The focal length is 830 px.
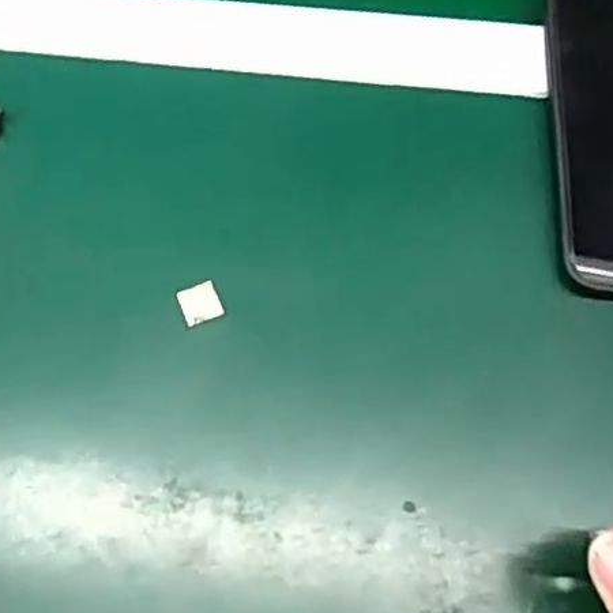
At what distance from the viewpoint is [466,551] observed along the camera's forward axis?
0.33 metres

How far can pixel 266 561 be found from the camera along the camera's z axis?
32.1cm

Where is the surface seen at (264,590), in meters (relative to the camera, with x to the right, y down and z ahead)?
(-0.018, 0.101, 0.320)

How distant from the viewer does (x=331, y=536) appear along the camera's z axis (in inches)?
12.82

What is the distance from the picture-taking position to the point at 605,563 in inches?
10.91

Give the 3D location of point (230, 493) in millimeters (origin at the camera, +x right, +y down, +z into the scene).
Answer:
(-31, 69, 325)

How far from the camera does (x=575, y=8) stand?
0.40 meters

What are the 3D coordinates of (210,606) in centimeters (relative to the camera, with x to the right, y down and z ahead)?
(-3.7, 10.8, 31.8)

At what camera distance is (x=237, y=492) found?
326 mm

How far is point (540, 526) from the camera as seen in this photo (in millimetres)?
334

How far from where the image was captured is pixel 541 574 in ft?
1.07

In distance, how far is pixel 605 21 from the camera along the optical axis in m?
0.39
